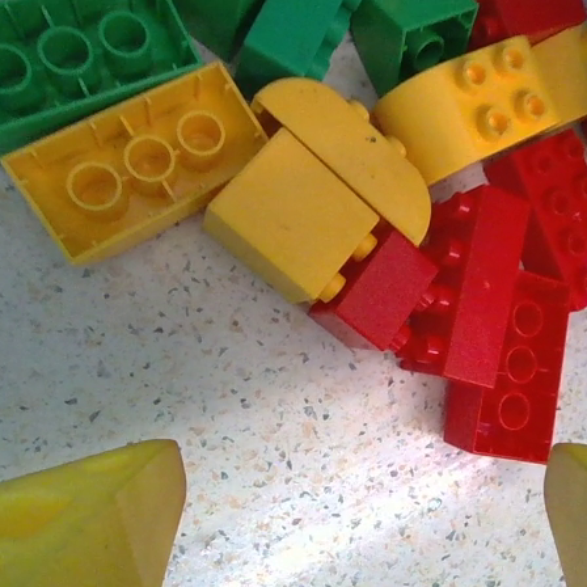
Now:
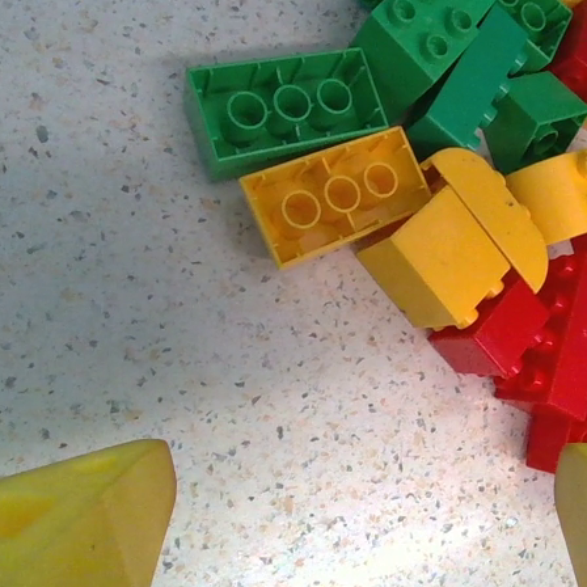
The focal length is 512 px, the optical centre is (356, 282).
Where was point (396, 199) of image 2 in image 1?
[227, 155]
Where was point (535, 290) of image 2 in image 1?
[416, 242]
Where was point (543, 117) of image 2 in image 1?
[412, 21]
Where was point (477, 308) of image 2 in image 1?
[342, 275]
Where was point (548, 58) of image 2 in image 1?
out of view
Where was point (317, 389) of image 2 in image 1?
[172, 392]
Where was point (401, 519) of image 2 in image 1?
[296, 522]
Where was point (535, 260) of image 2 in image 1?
[412, 205]
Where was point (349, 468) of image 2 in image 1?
[224, 475]
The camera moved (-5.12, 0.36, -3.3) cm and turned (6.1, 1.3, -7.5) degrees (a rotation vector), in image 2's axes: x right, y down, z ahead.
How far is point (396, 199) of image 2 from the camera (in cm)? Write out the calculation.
Match in image 1: (227, 155)
Lens distortion: small
With the camera's turn undone = (227, 155) rotated by (-6.1, -1.3, 7.5) degrees = (231, 195)
Parallax in x = 231 - 396 = -165 px
Pixels from centre = 231 - 356 = -125 px
Depth = (focal length * move right - pixels from centre * move ahead) / parallax = (512 * (-5.12) - (-125) * (-3.3)) / (-165) = (-2621.44 - 412.5) / (-165) = -3033.94 / (-165) = 18.4 cm
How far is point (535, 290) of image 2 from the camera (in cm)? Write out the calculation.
Match in image 1: (416, 242)
Lens distortion: small
With the camera's turn undone = (416, 242) rotated by (-6.1, -1.3, 7.5) degrees = (405, 304)
Parallax in x = 405 - 535 = -130 px
Pixels from centre = 405 - 356 = 49 px
Depth = (focal length * move right - pixels from centre * move ahead) / parallax = (512 * (-5.12) - 49 * (-3.3)) / (-130) = (-2621.44 - (-161.7)) / (-130) = -2459.74 / (-130) = 18.9 cm
